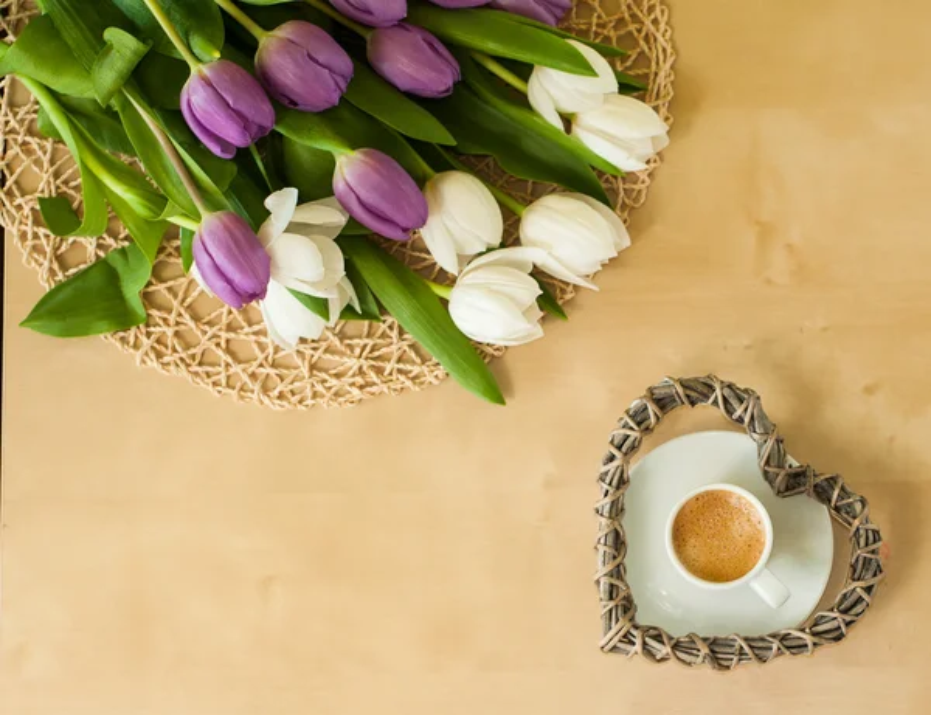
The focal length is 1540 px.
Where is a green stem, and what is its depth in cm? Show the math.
Location: (171, 155)
Edge pixels: (129, 92), (208, 213)
Size in pixels = √((208 - 129)² + (213 - 92)²) = 145 px
True size ≈ 7.6 cm
Distance from the camera = focal length × true size / size in pixels = 1540 × 7.6 / 145 = 80.7 cm
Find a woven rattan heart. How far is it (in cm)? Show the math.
Location: (779, 481)
Edge pixels: (621, 419), (826, 642)
Size in pixels = √((826 - 621)² + (642 - 419)²) = 303 px
True size ≈ 16.8 cm
Distance from the camera = focal length × true size / size in pixels = 1540 × 16.8 / 303 = 85.4 cm
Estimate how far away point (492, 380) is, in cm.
88.3
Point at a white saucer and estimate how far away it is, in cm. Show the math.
Location: (689, 597)
Edge pixels: (632, 472), (810, 613)
Size in pixels = √((810 - 632)² + (613 - 472)²) = 227 px
True size ≈ 13.0 cm
Distance from the camera = focal length × true size / size in pixels = 1540 × 13.0 / 227 = 88.2 cm
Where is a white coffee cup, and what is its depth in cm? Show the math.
Location: (753, 574)
Edge pixels: (683, 498), (784, 602)
Size in pixels = √((784 - 683)² + (602 - 498)²) = 145 px
True size ≈ 7.9 cm
Distance from the camera = focal length × true size / size in pixels = 1540 × 7.9 / 145 = 83.9 cm
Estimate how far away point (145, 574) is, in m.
0.91
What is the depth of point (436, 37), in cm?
83.9
